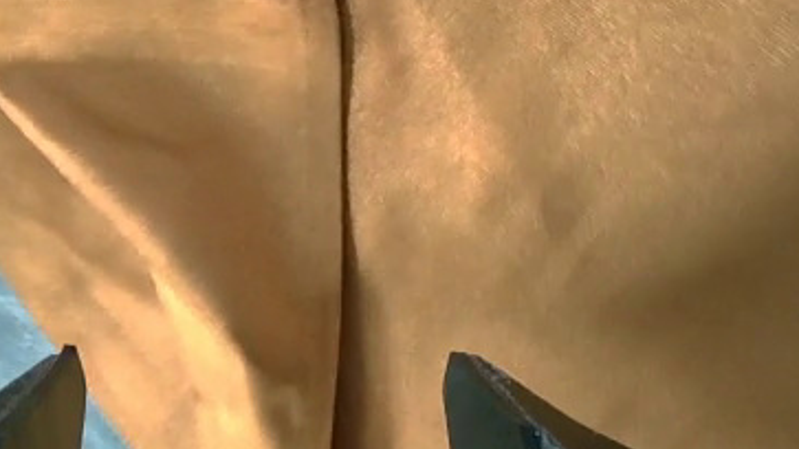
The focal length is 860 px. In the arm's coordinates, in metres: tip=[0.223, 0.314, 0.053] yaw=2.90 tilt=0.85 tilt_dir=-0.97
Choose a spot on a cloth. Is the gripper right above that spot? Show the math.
Cloth: pixel (340, 56)
Where the gripper would land: (400, 302)
Error right in the picture ≈ -0.014 m
Error up in the picture ≈ 0.050 m
Picture right, in the arm's axes = (cos(yaw), sin(yaw)) = (cos(2.90), sin(2.90)) = (-0.971, 0.239)
Picture up, in the arm's axes = (-sin(yaw), cos(yaw)) = (-0.239, -0.971)
Move = error right × picture right + error up × picture up = -0.014 × (-0.971, 0.239) + 0.050 × (-0.239, -0.971) = (0.002, -0.052) m
New position = tip + move = (0.223, 0.314) + (0.002, -0.052) = (0.225, 0.262) m
Distance to move = √(0.002² + (-0.052)²) = 0.052 m
Lined up (within 0.02 m)? 0.052 ≥ 0.02, so no
